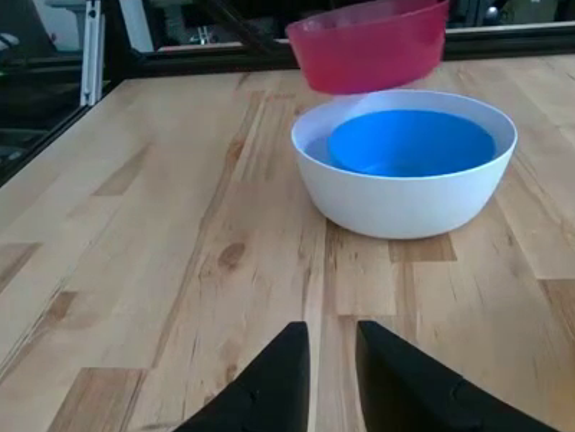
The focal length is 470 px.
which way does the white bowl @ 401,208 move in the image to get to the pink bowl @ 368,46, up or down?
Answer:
up
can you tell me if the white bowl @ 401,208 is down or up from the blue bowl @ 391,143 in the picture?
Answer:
down
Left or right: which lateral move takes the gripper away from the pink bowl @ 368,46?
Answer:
left
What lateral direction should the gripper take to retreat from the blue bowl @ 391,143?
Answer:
left
